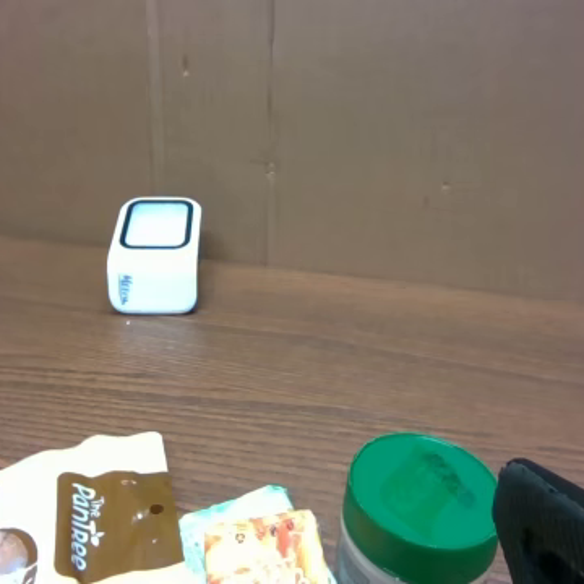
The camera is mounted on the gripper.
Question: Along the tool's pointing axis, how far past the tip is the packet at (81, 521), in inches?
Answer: 5.1 in

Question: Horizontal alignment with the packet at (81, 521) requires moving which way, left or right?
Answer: left

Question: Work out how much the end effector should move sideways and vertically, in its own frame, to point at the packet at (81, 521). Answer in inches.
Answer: 3.4 in left, then 6.1 in down

